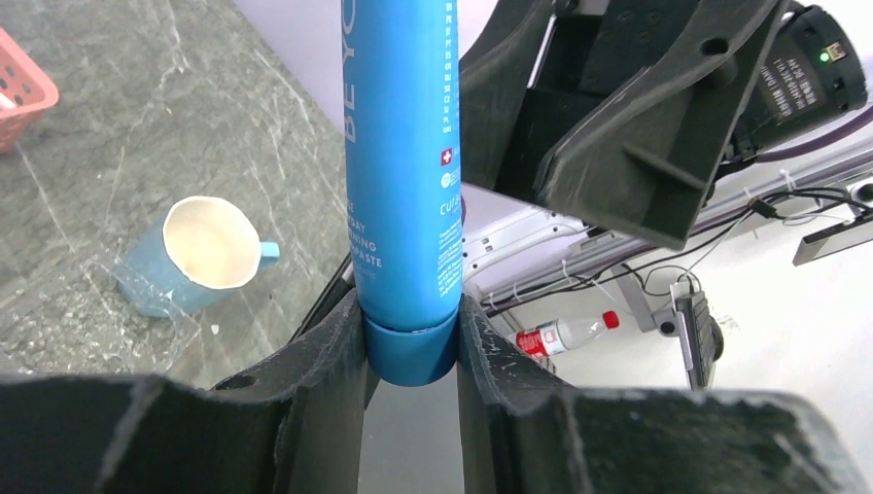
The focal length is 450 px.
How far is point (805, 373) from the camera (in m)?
1.065
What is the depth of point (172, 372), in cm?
40.2
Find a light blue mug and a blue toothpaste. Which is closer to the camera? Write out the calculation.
Light blue mug: pixel (201, 254), depth ≈ 41.9 cm
Blue toothpaste: pixel (402, 90), depth ≈ 8.9 cm
Compare the depths: 8.9 < 41.9
Closer: blue toothpaste
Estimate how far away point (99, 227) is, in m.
0.403
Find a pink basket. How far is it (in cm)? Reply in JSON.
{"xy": [28, 90], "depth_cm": 33.7}
